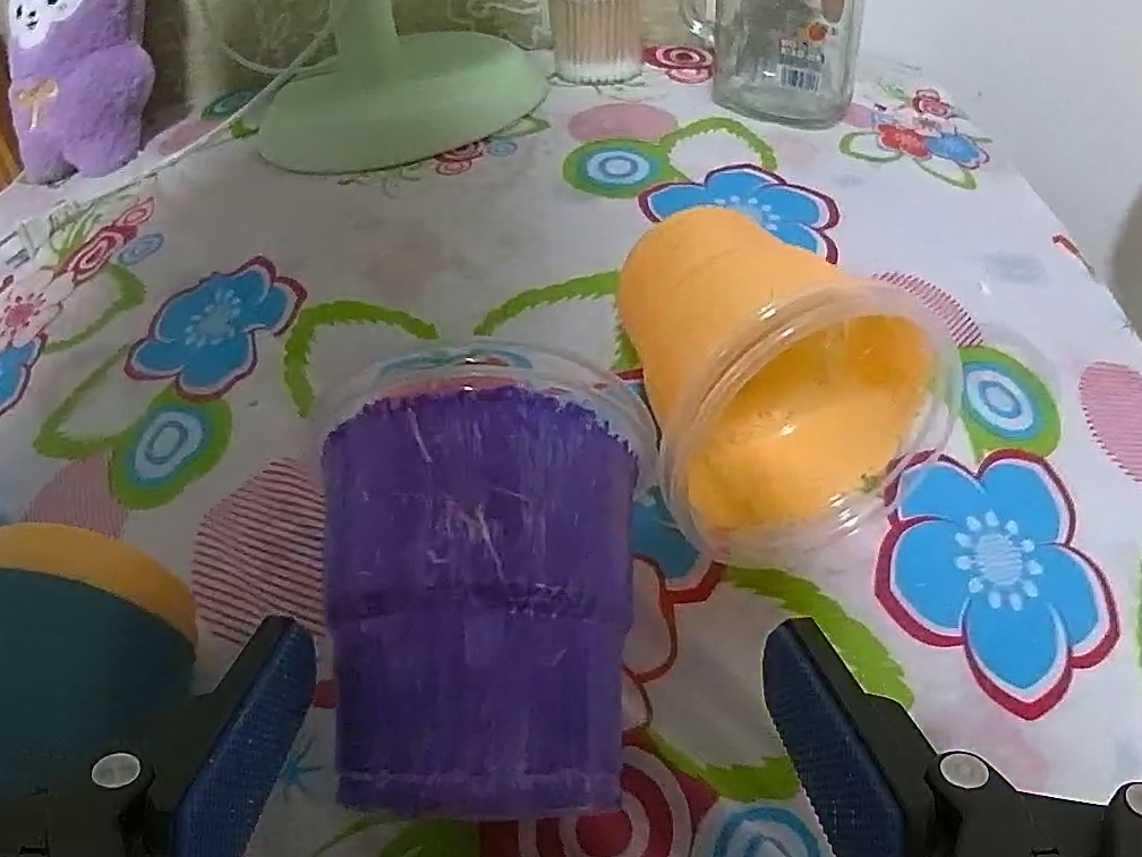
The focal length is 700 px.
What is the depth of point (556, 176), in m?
0.30
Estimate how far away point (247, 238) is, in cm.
29.7
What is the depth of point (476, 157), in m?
0.32
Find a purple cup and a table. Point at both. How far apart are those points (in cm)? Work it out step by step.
Purple cup: pixel (476, 599), depth: about 10.8 cm
Table: pixel (1034, 758), depth: about 12.5 cm
Difference across the image: about 14.1 cm
Depth difference = 12.5 - 10.8 = 1.7 cm
Total distance = sqrt(difference across the image^2 + depth difference^2) = sqrt(14.1^2 + 1.7^2) = 14.2 cm
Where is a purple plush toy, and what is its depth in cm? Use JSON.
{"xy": [74, 54], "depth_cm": 33.1}
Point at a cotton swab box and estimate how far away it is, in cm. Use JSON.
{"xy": [595, 20], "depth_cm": 34.8}
